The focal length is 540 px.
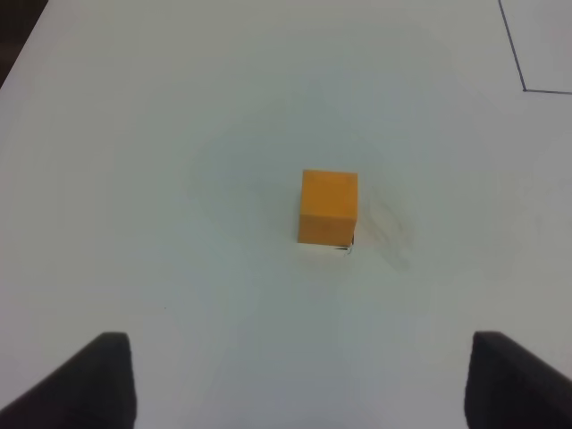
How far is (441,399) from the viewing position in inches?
13.64

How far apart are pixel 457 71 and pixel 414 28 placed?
71mm

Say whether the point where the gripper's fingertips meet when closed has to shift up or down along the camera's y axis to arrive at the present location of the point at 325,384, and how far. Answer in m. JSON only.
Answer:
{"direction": "down", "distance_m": 0.077}

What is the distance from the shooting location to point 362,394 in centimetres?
34.7

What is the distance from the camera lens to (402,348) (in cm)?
36.4

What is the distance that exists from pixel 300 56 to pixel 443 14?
0.532 ft

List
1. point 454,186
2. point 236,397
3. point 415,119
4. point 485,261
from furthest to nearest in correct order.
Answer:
point 415,119
point 454,186
point 485,261
point 236,397

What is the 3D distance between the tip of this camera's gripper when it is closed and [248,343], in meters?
0.249

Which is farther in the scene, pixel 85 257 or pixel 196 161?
pixel 196 161

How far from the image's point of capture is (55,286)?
38.8cm

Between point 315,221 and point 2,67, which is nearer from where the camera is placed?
point 315,221

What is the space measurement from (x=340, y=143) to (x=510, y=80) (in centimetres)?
18.1

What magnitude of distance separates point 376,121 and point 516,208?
0.450 ft

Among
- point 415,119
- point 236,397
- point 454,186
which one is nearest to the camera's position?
point 236,397

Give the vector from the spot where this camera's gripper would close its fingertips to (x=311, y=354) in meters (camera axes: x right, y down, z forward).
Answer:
(0.010, 0.061, 0.237)

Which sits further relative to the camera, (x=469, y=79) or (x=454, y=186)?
(x=469, y=79)

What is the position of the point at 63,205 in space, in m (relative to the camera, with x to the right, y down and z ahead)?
(-0.178, -0.010, 0.427)

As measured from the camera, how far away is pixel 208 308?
0.378 metres

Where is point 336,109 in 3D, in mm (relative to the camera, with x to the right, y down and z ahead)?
(41, -97, 486)

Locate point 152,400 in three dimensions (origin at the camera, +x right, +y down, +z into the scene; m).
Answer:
(-0.087, 0.115, 0.344)

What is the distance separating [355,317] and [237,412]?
10.0cm

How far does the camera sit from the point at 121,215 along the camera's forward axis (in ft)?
1.383

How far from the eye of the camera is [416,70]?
516mm

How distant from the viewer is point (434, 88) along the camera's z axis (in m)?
0.502

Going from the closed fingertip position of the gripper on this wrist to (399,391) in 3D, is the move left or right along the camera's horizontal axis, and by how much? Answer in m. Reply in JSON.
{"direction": "right", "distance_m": 0.066}

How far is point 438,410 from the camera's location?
0.343 m

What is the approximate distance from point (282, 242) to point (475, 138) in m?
0.195
